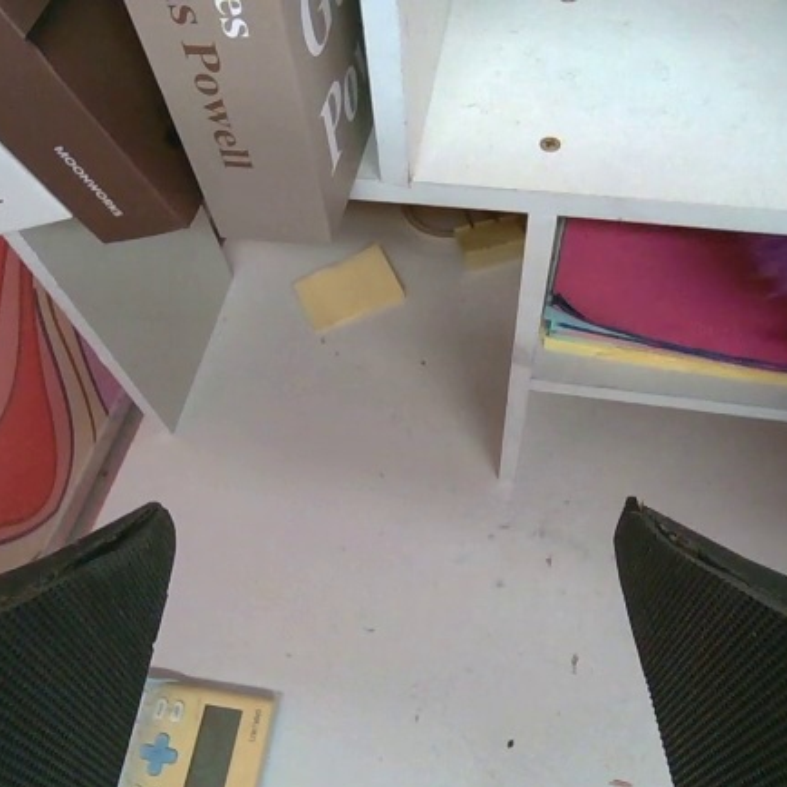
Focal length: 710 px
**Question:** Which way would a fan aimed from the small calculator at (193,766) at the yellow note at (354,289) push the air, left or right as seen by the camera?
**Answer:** right

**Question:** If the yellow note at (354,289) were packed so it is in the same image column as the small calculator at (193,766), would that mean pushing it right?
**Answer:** no

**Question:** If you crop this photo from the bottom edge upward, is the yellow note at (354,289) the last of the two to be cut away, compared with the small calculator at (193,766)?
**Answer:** yes

